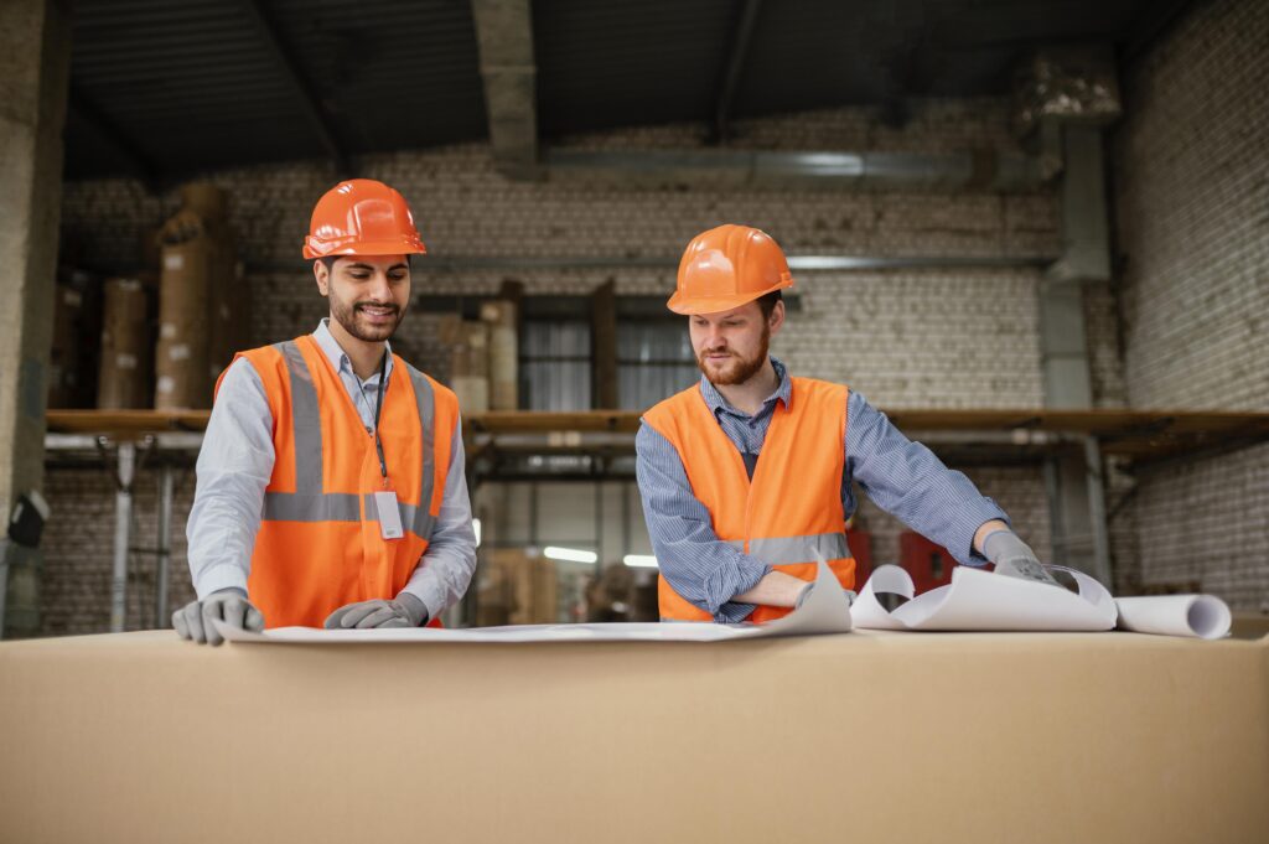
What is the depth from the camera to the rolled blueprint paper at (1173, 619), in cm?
115.6
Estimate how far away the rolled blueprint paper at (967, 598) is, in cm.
121.1
